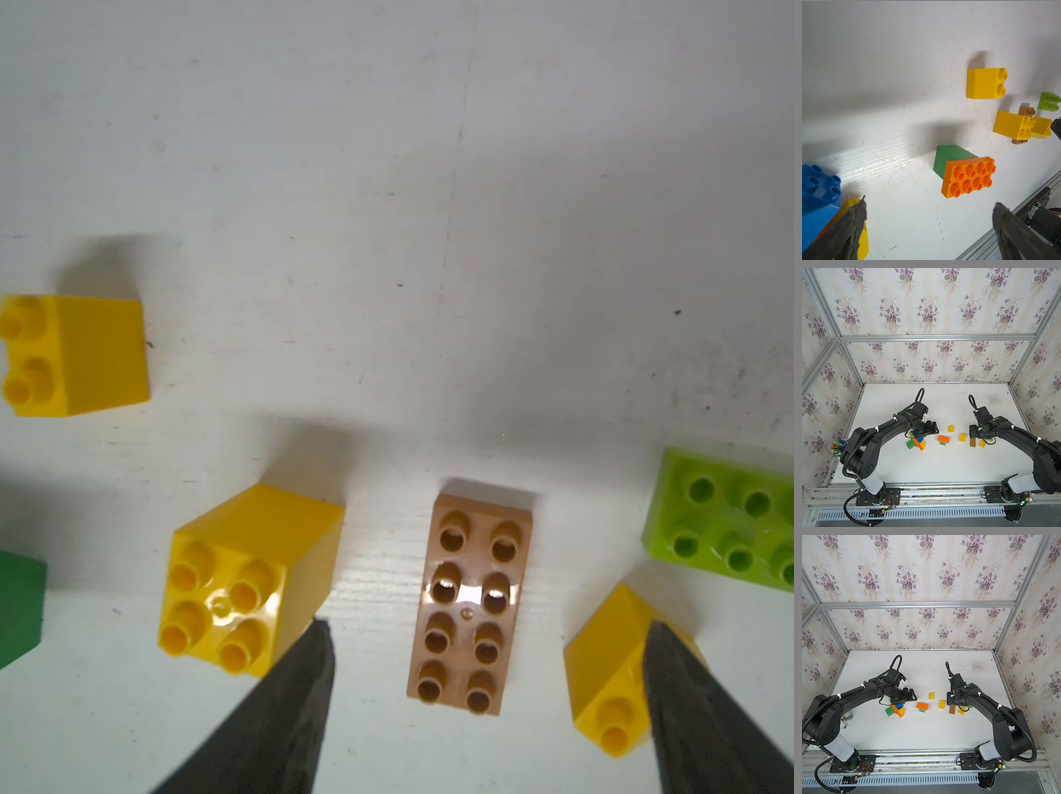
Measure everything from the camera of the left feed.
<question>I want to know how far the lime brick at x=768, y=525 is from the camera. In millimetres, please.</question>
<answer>117 millimetres</answer>
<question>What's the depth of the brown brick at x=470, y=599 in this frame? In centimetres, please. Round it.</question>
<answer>14 centimetres</answer>
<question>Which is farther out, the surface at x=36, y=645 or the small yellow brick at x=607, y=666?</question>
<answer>The surface at x=36, y=645</answer>
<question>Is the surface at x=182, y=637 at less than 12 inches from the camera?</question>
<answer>Yes</answer>
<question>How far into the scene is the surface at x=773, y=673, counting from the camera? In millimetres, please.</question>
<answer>131 millimetres</answer>
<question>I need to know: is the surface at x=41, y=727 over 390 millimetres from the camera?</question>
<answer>No</answer>
